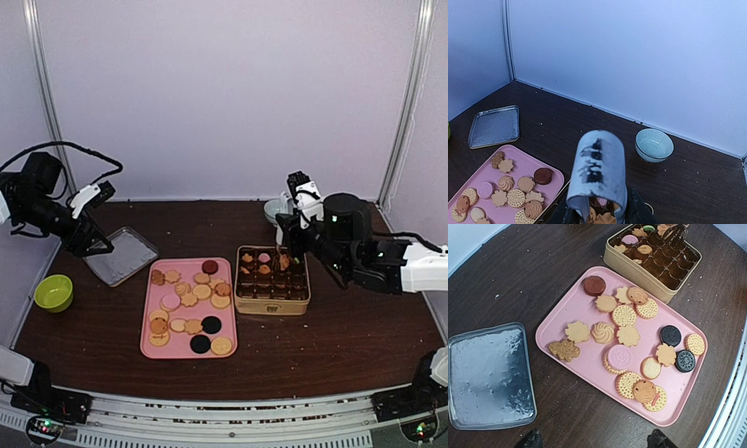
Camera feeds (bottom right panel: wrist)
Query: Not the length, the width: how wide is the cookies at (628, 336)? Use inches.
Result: 1.8
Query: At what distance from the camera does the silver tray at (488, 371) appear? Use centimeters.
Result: 30.0
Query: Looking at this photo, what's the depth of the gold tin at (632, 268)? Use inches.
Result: 13.6
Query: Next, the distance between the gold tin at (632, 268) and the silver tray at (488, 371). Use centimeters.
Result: 34.5
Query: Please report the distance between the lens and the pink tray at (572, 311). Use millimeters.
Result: 347
